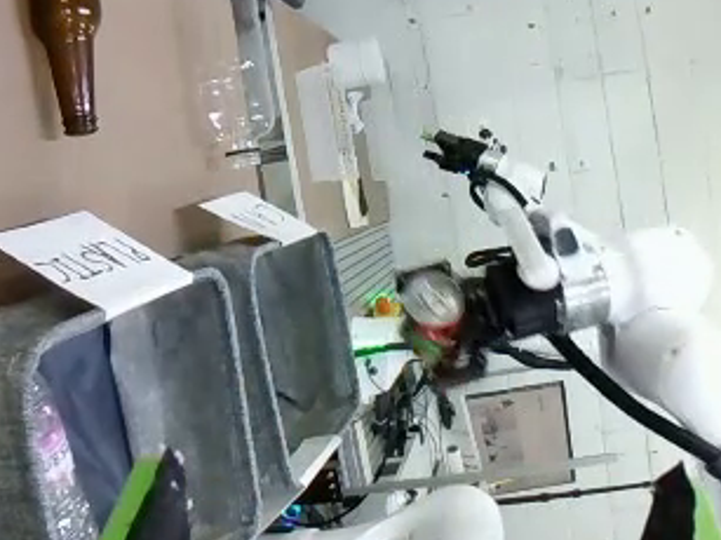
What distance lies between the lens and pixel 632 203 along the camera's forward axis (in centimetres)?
342.3

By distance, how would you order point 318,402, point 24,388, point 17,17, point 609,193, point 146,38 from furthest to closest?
point 609,193, point 318,402, point 146,38, point 17,17, point 24,388

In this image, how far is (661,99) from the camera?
333.8cm

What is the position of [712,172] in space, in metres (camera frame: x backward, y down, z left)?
(-3.336, -0.408, -1.469)

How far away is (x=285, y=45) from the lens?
6.293 ft

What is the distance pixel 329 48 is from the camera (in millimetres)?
2306

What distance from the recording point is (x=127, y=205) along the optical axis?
72.8 cm

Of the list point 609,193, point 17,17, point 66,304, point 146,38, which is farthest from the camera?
point 609,193

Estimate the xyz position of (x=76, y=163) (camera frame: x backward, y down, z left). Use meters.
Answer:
(-0.649, -0.085, 0.226)

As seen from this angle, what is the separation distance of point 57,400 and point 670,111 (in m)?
3.238

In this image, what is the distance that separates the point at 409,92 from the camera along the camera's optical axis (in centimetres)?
354.6

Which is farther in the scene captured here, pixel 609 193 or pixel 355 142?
pixel 609 193

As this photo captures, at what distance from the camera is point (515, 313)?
2.706 ft

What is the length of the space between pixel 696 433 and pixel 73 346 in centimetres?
58.2

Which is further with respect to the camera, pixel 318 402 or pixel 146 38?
pixel 318 402

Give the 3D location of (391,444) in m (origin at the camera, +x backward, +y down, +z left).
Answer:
(-2.311, 0.481, -0.084)

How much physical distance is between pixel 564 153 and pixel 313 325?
2.670 metres

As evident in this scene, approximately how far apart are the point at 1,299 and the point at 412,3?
319.8 cm

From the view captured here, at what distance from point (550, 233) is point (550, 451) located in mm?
2131

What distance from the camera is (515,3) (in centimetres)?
339.3

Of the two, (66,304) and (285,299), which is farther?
(285,299)

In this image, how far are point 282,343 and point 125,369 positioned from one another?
32.5cm

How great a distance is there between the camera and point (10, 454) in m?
0.389
